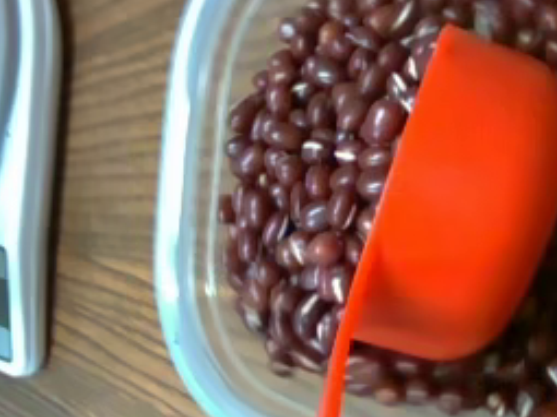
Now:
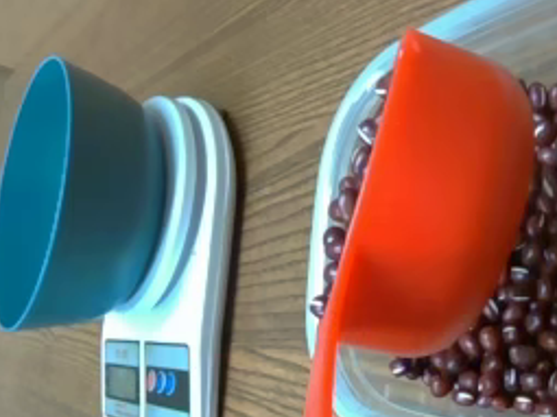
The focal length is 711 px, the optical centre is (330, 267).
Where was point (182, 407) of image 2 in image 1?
[1, 321]
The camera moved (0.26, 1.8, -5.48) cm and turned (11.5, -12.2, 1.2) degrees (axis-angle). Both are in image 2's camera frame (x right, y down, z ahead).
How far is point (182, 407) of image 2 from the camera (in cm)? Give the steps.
Same point in image 1: (1, 321)
Lens distortion: small
Without the rotation = (1, 321) rotated by (-11.5, 12.2, -1.2) degrees = (165, 465)
Parallax in y = 465 - 407 = 58 px
Pixels from centre = 465 - 267 = 198 px
Depth = (focal length * move down - pixels from centre * move ahead) / parallax = (711 * 1.8 - 198 * (-5.48)) / 58 = (1279.8 - (-1085.04)) / 58 = 2364.84 / 58 = 40.8 cm
